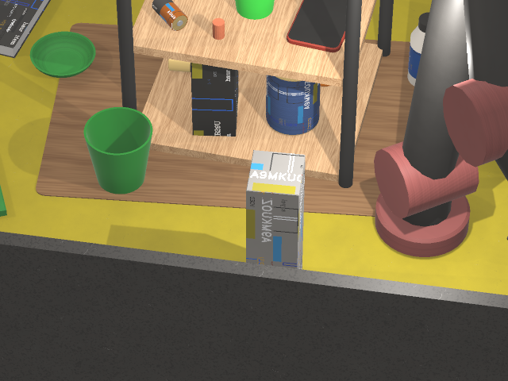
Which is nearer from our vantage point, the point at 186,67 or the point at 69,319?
the point at 69,319

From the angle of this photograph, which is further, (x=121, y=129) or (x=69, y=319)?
(x=121, y=129)

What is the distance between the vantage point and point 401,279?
2.77 m

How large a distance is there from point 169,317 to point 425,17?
2.104ft

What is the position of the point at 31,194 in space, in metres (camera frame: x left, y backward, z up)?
(0.301, -2.875, -0.005)

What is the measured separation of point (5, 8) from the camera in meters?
3.11

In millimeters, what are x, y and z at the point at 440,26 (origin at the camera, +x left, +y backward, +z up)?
(-218, -2492, 192)

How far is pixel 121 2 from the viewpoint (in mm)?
2735

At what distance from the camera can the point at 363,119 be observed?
2962 mm

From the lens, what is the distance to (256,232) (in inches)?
103.86

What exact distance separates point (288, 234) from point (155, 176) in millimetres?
324

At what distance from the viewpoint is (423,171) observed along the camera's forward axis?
2.70 meters

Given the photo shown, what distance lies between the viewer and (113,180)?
2.85 m

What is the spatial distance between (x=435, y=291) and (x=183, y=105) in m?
0.62

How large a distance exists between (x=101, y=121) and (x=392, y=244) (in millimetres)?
426

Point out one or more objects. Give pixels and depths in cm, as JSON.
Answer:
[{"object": "box", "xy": [275, 209], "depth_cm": 260.5}, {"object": "battery", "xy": [171, 13], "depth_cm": 280.5}]

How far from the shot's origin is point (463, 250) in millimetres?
2804
